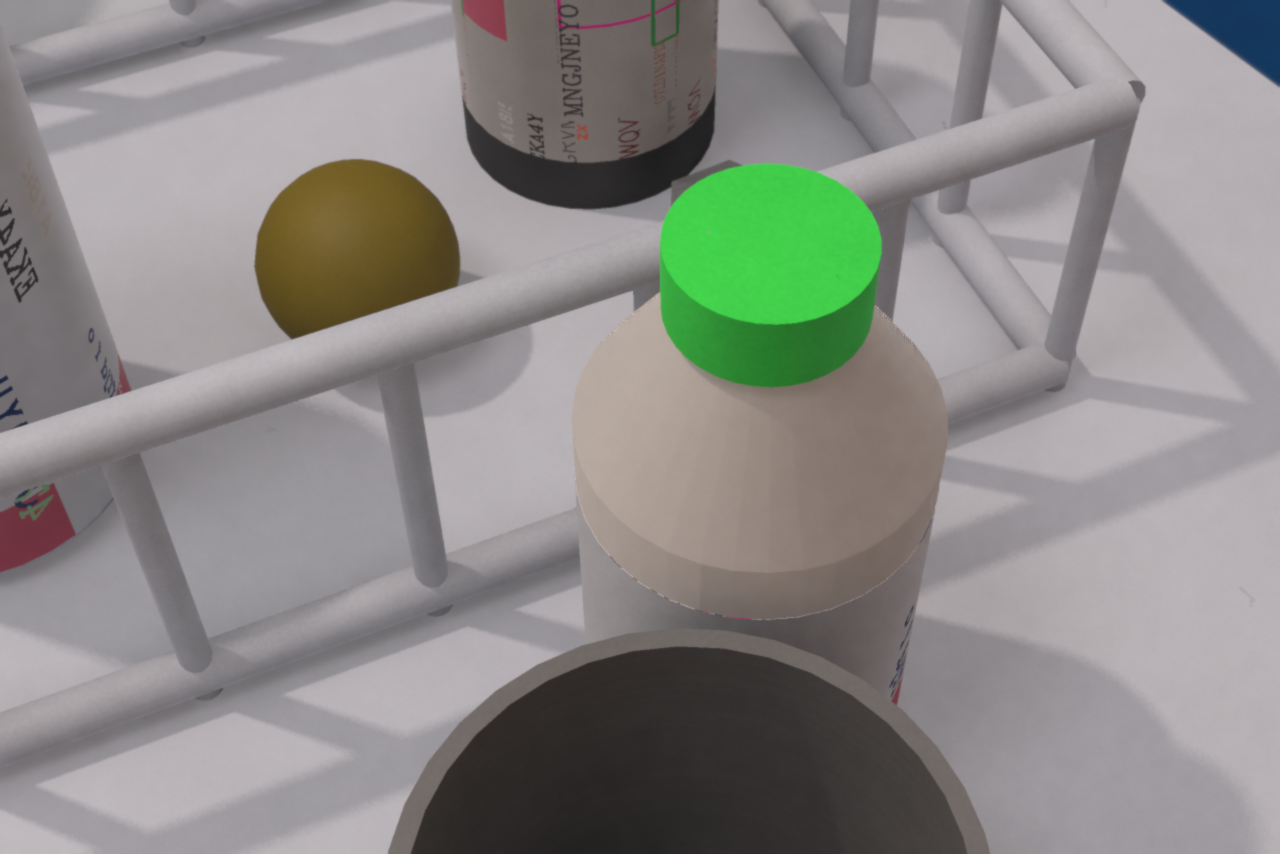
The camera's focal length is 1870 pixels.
Grasp planning: width of the bottle at <761, 434> in mm? Leave out the unit.
56
Give the depth of the bottle at <761, 434> relative to the camera. (in mm) Leave out the unit.
259
